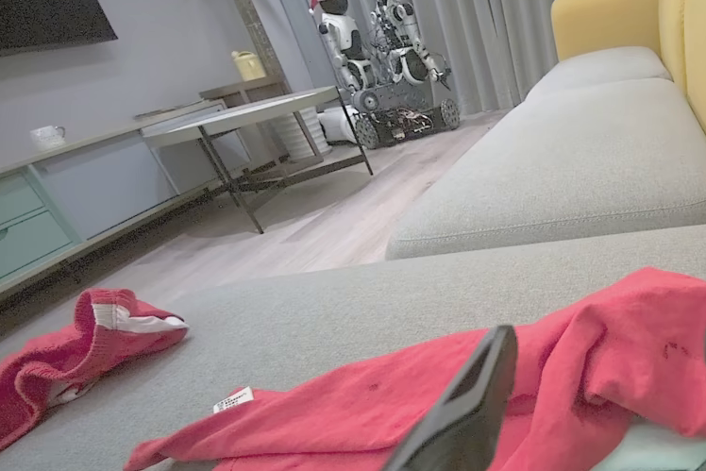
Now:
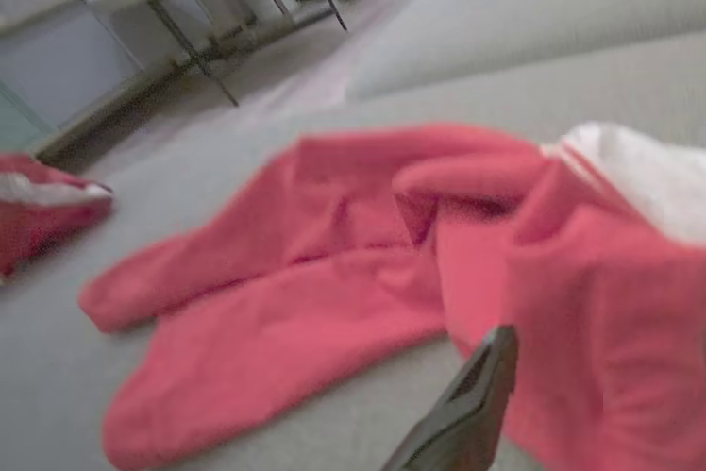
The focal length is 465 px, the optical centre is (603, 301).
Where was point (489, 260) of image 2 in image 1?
[546, 419]
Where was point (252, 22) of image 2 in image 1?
[285, 159]
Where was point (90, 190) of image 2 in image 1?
[171, 321]
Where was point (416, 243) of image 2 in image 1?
hidden
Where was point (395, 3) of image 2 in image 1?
[419, 155]
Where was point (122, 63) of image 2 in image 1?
[160, 187]
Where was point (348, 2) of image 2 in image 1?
[376, 150]
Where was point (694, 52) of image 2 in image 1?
[684, 248]
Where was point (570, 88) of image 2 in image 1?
[588, 270]
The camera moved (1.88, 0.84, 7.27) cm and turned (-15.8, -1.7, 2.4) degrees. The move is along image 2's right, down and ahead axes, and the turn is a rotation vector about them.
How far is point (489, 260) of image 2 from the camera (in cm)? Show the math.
Same point in image 1: (546, 419)
Lens distortion: small
Corrected for the turn = (546, 419) rotated by (15.8, 1.7, -2.4) degrees = (564, 290)
Disparity in x = 564 - 489 = 75 px
Pixels from centre = 564 - 603 = -39 px
Depth = (focal length * move right - pixels from centre * move ahead) / disparity = (465 * 1.88 - (-39) * 7.27) / 75 = (874.2 - (-283.53)) / 75 = 1157.73 / 75 = 15.4 cm
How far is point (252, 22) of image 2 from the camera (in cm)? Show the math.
Same point in image 1: (285, 159)
Lens distortion: too large to triangulate
Depth ~ 280.2 cm
